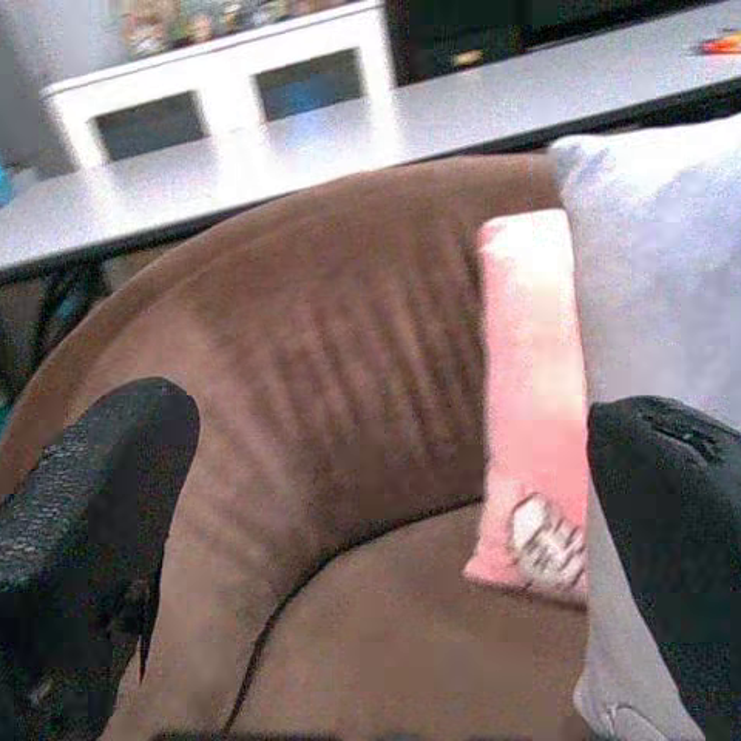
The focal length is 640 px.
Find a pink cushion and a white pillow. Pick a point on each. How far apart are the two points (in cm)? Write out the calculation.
Pink cushion: at (531, 528), depth ~ 54.1 cm
White pillow: at (700, 223), depth ~ 29.5 cm
Difference across the image ~ 20.4 cm
Depth difference = 54.1 - 29.5 = 24.6 cm
Total distance = sqrt(difference across the image**2 + depth difference**2) = sqrt(20.4**2 + 24.6**2) = 32.0 cm
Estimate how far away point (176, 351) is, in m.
0.558
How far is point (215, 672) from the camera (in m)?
0.503
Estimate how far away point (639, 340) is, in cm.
32.0
